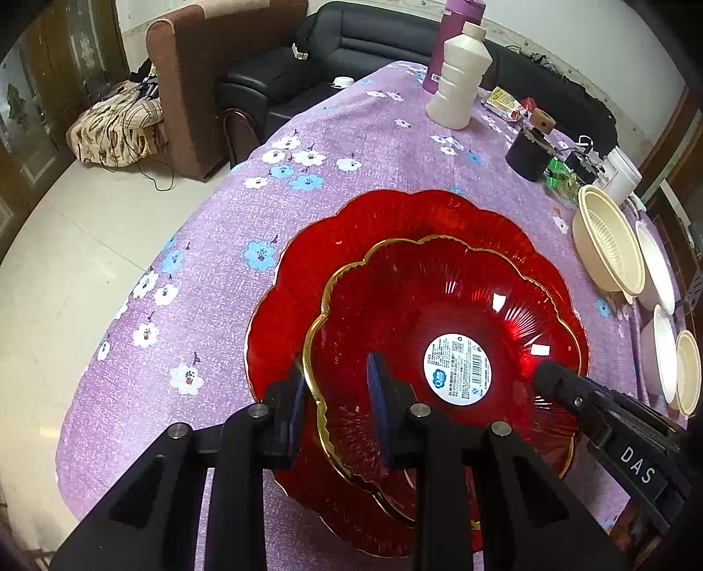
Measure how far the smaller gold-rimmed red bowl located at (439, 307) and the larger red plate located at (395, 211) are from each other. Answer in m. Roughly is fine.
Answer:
0.06m.
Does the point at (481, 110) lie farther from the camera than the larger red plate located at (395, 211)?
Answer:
Yep.
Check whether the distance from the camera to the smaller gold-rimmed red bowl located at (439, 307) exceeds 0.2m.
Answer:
Nope.
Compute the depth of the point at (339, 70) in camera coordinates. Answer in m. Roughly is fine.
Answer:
1.02m.
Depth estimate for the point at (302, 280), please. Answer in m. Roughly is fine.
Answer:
0.12m.
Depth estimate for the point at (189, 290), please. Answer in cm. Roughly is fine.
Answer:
15cm.
